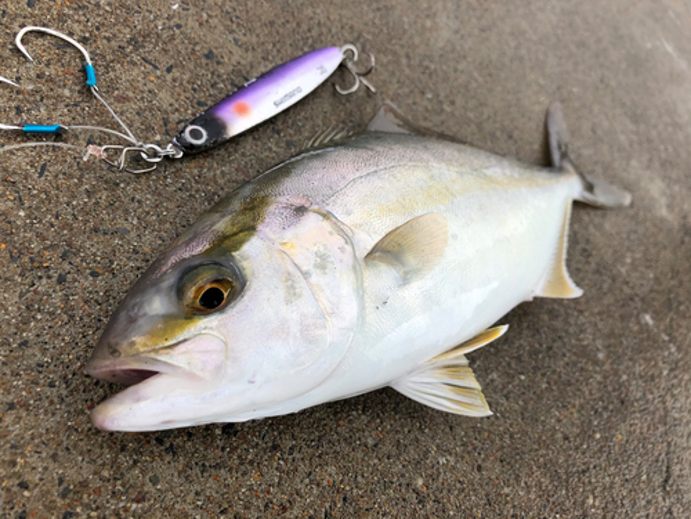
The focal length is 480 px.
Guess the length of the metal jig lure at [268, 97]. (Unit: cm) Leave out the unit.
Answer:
9
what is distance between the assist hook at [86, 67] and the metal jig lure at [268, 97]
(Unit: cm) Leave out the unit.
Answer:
7
